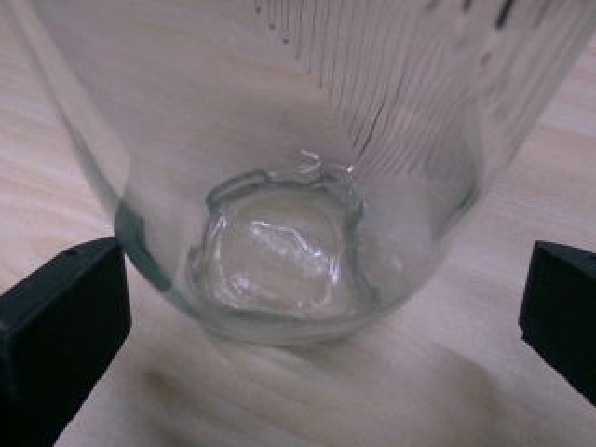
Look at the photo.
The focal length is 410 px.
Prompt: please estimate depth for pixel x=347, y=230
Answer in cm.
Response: 12 cm

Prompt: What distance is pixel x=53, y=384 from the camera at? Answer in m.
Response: 0.06 m

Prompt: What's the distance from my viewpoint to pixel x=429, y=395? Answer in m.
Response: 0.10 m

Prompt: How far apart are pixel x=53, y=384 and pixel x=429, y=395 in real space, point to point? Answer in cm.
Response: 8 cm

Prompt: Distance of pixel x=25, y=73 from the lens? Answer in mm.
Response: 170 mm

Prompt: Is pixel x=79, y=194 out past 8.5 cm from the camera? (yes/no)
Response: yes

